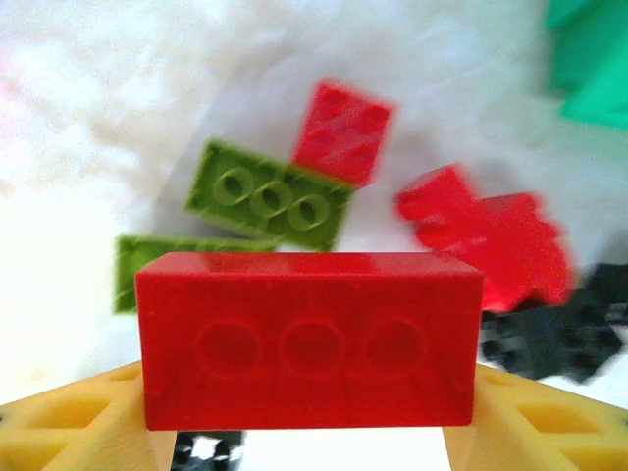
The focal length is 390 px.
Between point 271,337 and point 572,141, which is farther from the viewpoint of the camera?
point 572,141

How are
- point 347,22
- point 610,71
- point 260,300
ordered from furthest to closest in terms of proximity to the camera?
point 347,22 > point 610,71 > point 260,300

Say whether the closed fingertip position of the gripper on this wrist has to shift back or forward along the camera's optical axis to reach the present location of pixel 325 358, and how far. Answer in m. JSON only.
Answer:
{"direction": "back", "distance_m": 0.021}

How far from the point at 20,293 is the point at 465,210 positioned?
0.638 ft

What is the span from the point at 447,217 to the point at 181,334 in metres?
0.12

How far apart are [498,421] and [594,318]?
148 millimetres

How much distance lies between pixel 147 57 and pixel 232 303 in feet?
0.49

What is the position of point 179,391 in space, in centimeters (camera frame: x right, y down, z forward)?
(-2.4, 2.9, 7.3)

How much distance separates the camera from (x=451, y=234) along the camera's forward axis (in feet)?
0.52

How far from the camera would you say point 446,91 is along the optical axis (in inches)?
7.41

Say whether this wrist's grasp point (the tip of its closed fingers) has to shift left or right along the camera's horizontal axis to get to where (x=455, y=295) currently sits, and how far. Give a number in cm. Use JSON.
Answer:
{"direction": "right", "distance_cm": 2.7}

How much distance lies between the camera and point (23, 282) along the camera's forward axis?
0.17 metres

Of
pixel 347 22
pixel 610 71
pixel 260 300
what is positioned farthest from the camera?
pixel 347 22

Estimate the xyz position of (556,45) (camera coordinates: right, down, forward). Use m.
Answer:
(0.126, -0.097, 0.192)

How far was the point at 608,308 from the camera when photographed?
0.587 feet

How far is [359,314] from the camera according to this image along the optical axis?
7.2 cm

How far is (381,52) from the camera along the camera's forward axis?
18.4cm

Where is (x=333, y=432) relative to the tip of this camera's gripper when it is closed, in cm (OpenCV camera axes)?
(1.2, 5.9, 9.2)

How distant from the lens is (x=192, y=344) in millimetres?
72

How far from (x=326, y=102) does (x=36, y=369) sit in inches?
6.63

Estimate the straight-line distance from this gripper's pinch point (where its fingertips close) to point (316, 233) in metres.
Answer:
0.08

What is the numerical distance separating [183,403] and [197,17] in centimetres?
16.8

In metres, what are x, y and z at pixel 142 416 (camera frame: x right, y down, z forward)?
(-0.032, 0.035, 0.075)

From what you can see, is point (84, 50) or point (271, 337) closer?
point (271, 337)

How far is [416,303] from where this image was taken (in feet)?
0.24

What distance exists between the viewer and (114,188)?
171mm

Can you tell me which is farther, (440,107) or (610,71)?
(440,107)
